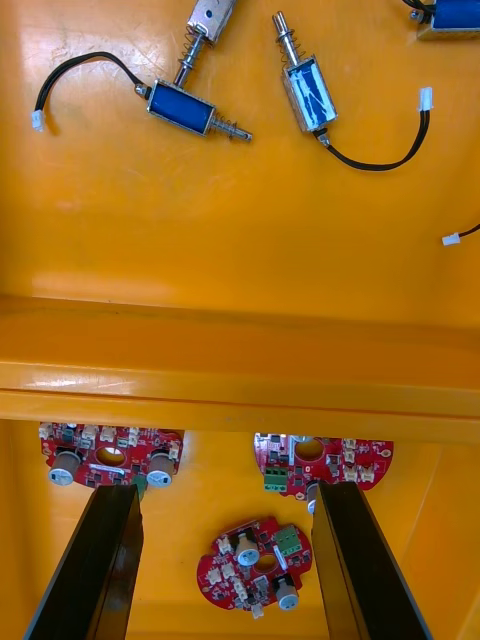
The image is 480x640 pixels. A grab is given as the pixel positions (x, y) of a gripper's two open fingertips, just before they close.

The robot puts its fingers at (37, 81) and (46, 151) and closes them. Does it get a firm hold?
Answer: No

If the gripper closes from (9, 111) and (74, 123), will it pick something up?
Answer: Yes

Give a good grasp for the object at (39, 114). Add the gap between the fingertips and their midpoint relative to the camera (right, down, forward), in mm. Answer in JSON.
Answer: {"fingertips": [[3, 102], [80, 118]], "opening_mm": 37, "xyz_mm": [-92, -98, 191]}

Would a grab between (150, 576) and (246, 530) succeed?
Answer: No

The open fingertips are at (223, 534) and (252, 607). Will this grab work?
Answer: No

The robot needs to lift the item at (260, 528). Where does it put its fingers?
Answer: [[188, 570], [287, 522]]

